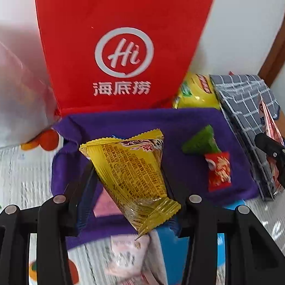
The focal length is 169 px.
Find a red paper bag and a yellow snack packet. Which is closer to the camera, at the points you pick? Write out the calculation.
Red paper bag: at (119, 49), depth ~ 21.7 cm
Yellow snack packet: at (132, 175), depth ~ 9.5 cm
Compare the depths: 9.5 < 21.7
Closer: yellow snack packet
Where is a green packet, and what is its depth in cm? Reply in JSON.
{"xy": [201, 143], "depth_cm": 28.3}
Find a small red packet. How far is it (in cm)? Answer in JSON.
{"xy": [219, 171], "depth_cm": 26.2}
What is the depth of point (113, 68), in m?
0.243
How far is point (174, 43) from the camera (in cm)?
21.9
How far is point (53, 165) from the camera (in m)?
0.236
